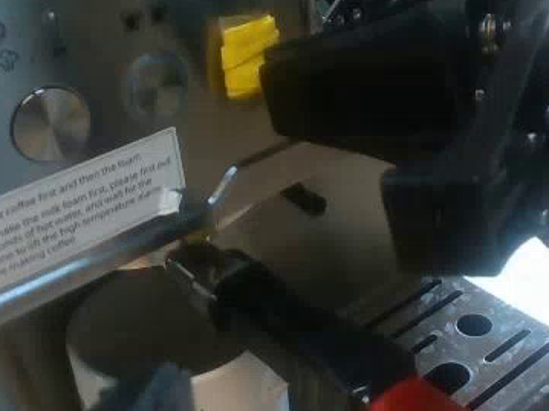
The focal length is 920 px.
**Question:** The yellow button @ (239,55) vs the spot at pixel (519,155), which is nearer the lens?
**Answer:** Looks like the spot at pixel (519,155).

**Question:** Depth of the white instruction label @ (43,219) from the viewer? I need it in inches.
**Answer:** Depth: 9.4 inches.

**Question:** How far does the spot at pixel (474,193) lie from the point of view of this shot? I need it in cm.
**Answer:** The spot at pixel (474,193) sits about 17.1 centimetres away.

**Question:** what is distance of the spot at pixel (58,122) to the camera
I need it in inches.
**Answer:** Roughly 9.2 inches from the viewpoint.

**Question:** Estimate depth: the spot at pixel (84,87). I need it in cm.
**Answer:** I'd say 23.4 centimetres.

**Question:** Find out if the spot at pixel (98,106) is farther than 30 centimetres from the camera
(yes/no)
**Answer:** no

